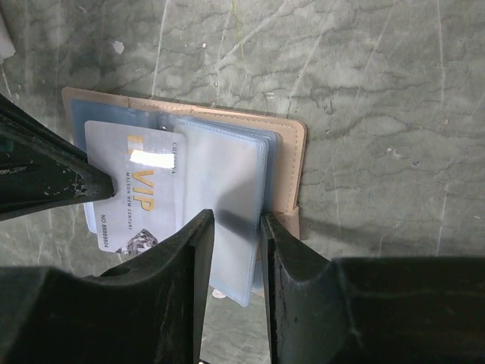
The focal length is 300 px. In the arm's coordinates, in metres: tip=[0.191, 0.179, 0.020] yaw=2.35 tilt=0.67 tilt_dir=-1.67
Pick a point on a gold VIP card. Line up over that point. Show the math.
Gold VIP card: pixel (144, 159)
Where the gripper would land: (242, 213)
Gap right in the image ~ -0.058 m
Gap up in the image ~ 0.021 m
Image right, in the arm's axes = (cos(yaw), sin(yaw)) = (cos(2.35), sin(2.35)) = (-0.703, 0.711)
Image up, in the arm's axes = (-sin(yaw), cos(yaw)) = (-0.711, -0.703)
Move = gap right * image right + gap up * image up = -0.058 * (-0.703, 0.711) + 0.021 * (-0.711, -0.703) = (0.026, -0.056) m
New position = tip + move = (0.191, 0.179) + (0.026, -0.056) = (0.217, 0.123) m
Length of the move = sqrt(0.026**2 + (-0.056)**2) = 0.062 m
Lined up before moving (within 0.02 m)? 0.062 >= 0.02, so no
